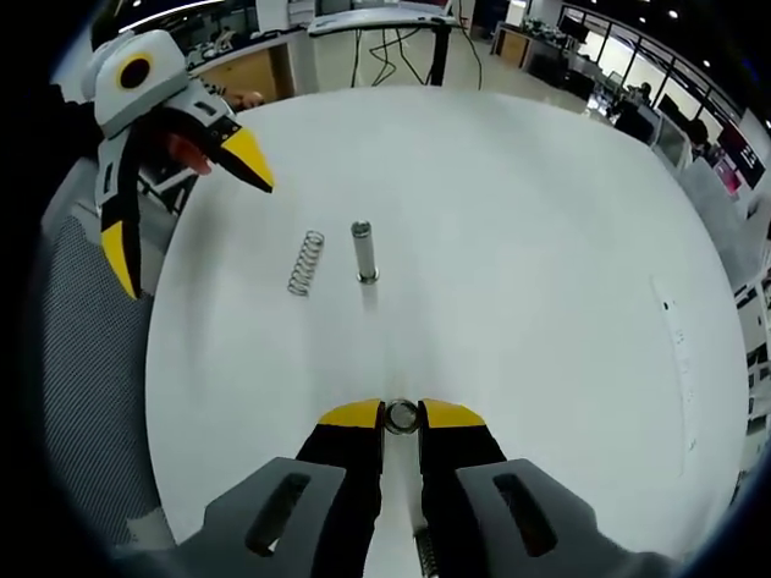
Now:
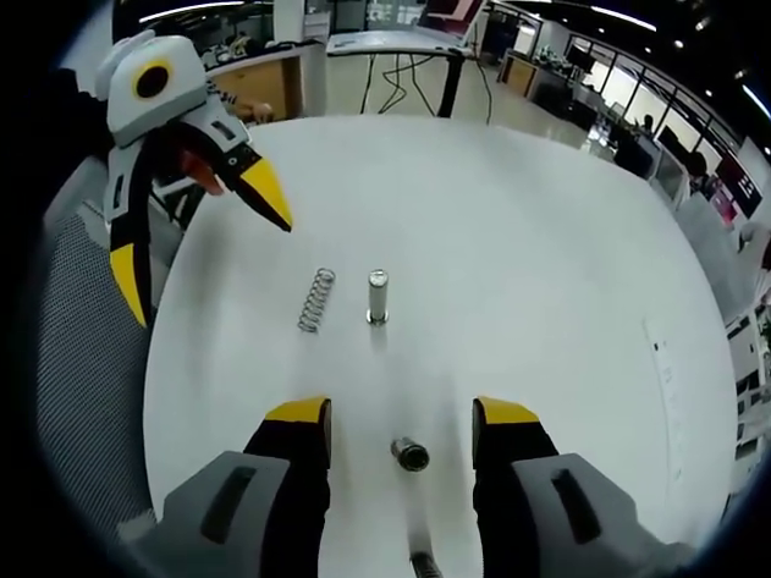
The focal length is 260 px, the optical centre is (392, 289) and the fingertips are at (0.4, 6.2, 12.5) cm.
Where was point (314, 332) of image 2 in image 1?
[305, 295]
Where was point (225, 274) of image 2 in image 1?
[219, 252]
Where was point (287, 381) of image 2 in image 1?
[282, 351]
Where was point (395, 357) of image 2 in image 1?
[387, 316]
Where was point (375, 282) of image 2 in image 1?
[359, 232]
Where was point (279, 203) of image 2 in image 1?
[259, 166]
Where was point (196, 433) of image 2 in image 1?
[198, 413]
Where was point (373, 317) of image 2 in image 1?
[363, 274]
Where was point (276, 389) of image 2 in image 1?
[271, 357]
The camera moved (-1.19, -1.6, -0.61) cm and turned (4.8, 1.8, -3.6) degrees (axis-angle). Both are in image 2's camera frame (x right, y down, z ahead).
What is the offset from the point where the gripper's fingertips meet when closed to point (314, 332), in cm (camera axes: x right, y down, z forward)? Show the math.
In image 1: (305, 295)
Lens distortion: small
Without the rotation = (305, 295) rotated by (-4.8, -1.8, 3.6) degrees = (294, 311)
Disparity in y = 311 - 332 = -21 px
Pixels from centre = 311 - 289 = 22 px
Depth = (focal length * move down - pixels from centre * move ahead) / disparity = (260 * (-1.6) - 22 * (-0.61)) / (-21) = (-416 - (-13.42)) / (-21) = -402.58 / (-21) = 19.2 cm
Right of the camera ≈ -6.0 cm
Down from the camera ≈ 3.3 cm
Offset = (right, down, depth) - fingertips = (-6.0, 3.3, 19.2) - (0.4, 6.2, 12.5) = (-6.4, -2.9, 6.7) cm
Between the fingers? no
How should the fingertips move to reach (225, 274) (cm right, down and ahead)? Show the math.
In image 1: (219, 252)
Lens distortion: too large to triangulate
Depth ≈ 21.0 cm
Right of the camera ≈ -15.9 cm
Down from the camera ≈ -1.5 cm
Offset = (right, down, depth) - fingertips = (-15.9, -1.5, 21.0) - (0.4, 6.2, 12.5) = (-16.3, -7.7, 8.5) cm
Between the fingers? no
